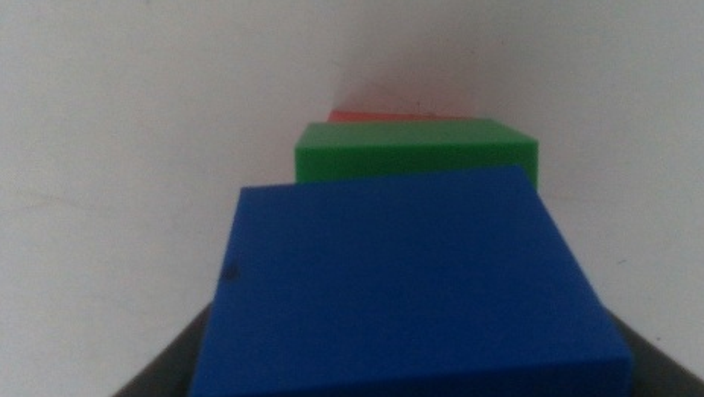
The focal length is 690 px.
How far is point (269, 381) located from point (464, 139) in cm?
8.2

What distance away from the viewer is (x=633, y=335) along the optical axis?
99 mm

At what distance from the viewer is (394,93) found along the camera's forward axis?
22.6cm

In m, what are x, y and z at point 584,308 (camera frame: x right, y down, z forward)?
(0.036, 0.017, 0.105)

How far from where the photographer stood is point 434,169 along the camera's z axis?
0.454ft

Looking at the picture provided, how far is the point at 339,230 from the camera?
11.6cm

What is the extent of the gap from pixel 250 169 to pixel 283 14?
51 mm

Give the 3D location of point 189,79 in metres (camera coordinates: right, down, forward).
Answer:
(-0.051, -0.038, 0.220)

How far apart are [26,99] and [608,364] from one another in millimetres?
192

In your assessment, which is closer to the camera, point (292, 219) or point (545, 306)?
point (545, 306)

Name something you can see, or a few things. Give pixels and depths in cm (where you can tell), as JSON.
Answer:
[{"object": "blue cube", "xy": [403, 298], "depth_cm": 9.9}, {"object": "green cube", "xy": [409, 149], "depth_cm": 14.1}, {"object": "red cube", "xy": [396, 117]}]

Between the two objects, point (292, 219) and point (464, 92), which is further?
point (464, 92)

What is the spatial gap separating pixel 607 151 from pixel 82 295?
18.2cm

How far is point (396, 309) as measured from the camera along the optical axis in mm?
97

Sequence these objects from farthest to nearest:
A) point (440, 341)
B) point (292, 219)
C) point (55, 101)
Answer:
point (55, 101)
point (292, 219)
point (440, 341)

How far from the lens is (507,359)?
0.288 ft

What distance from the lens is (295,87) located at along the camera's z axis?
0.731 feet

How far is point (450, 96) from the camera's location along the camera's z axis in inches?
8.97
